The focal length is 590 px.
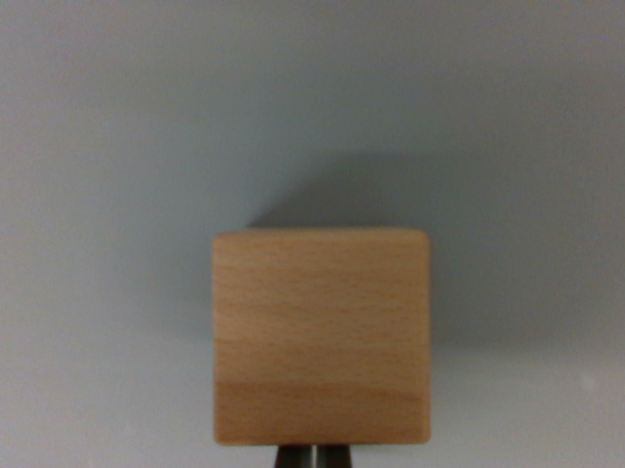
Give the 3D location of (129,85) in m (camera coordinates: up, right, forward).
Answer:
(0.041, -0.050, 0.159)

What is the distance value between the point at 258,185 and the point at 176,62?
0.039 meters

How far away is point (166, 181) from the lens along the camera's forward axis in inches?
6.34

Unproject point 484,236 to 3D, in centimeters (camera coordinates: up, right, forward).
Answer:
(0.1, 4.5, 16.1)

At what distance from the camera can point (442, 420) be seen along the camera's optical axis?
0.164 metres

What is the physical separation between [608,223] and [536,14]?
0.192 ft

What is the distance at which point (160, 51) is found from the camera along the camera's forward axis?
0.159m

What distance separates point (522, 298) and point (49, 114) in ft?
0.446

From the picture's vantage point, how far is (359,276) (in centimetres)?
11.6

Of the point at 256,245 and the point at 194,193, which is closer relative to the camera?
the point at 256,245

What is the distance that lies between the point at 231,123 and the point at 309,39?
3.0 cm

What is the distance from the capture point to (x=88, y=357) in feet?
0.538

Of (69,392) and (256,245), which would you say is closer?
(256,245)

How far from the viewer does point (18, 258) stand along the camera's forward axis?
16.3cm

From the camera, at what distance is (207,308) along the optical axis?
0.163 meters

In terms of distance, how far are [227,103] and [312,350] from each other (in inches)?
2.98

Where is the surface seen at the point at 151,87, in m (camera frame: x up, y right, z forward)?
(0.041, -0.044, 0.159)

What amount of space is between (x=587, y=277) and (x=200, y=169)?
10.8 centimetres

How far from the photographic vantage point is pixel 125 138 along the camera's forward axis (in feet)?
0.526

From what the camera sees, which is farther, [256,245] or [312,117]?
[312,117]

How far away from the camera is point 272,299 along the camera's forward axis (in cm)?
11.7
